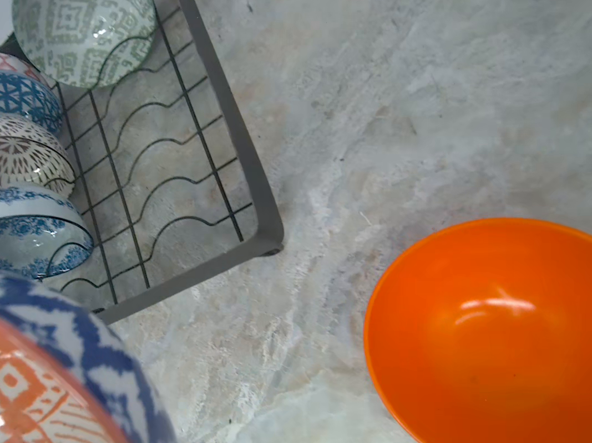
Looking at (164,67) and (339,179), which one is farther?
(164,67)

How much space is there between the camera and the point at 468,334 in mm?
248

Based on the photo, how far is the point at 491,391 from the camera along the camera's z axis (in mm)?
240

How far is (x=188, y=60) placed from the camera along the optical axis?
31.5 centimetres

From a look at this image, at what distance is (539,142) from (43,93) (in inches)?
14.55

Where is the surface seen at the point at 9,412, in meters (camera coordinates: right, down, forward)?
(-0.091, 0.059, 0.096)

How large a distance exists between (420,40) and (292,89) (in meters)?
0.083

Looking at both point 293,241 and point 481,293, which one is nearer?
point 481,293

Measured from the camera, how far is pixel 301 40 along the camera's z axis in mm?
314

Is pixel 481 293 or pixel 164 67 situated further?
pixel 164 67

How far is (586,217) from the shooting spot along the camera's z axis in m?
0.260

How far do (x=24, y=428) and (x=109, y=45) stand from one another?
34.5cm

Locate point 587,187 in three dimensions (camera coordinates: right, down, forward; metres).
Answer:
(0.146, -0.014, 0.261)

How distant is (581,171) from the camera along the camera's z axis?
10.34 inches

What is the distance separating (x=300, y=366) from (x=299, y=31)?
23.9 centimetres

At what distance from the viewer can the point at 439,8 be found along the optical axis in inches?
11.53

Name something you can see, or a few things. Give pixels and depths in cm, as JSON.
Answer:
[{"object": "plain orange bowl", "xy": [530, 356], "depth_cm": 23.9}]

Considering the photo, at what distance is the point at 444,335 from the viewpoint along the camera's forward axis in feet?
0.817
